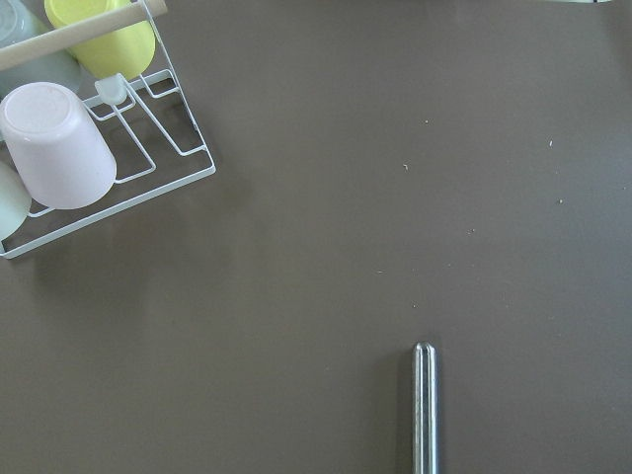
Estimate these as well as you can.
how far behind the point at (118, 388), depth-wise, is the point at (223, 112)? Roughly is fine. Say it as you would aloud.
eight centimetres
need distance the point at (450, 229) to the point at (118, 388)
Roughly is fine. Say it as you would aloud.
thirty-seven centimetres
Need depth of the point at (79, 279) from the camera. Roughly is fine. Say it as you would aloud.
forty-six centimetres
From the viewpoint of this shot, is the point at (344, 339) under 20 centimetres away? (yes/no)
no
